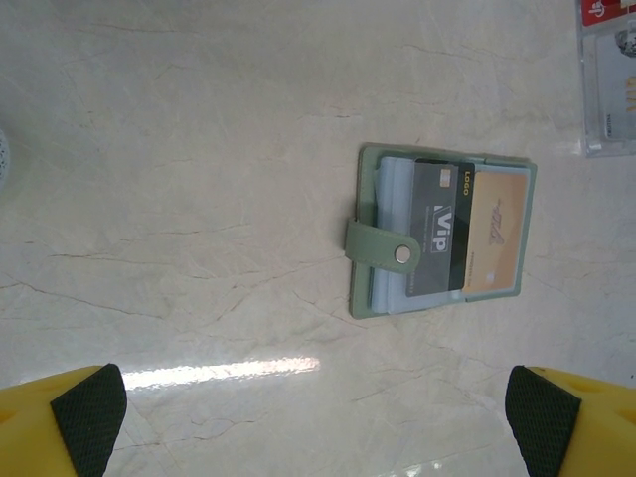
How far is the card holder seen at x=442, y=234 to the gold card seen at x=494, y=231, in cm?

5.5 cm

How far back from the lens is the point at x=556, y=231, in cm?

33.1 cm

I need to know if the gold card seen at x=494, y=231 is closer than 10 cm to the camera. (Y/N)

N

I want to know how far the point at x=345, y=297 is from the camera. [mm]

239 mm

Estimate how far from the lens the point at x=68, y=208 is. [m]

0.164 m

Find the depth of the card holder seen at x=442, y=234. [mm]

252 mm

